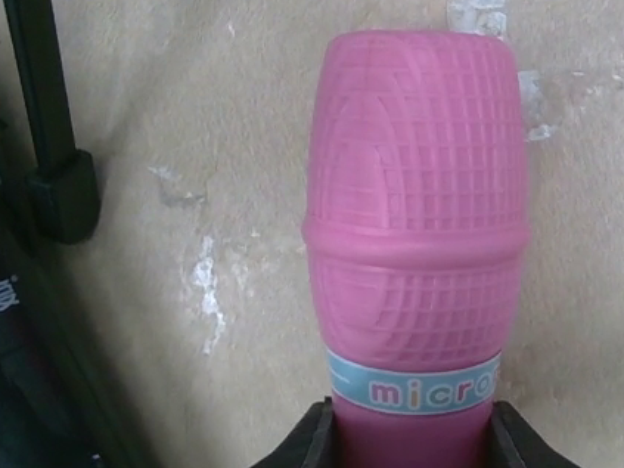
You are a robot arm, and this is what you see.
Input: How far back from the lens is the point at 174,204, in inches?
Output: That's 6.7 inches.
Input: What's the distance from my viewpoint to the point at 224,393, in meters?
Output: Its depth is about 0.173 meters.
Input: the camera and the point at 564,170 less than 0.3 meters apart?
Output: Yes
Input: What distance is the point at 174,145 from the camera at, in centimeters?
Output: 16.7 centimeters or so.
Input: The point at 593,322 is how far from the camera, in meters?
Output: I'd say 0.145 meters.
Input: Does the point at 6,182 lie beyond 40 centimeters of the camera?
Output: No
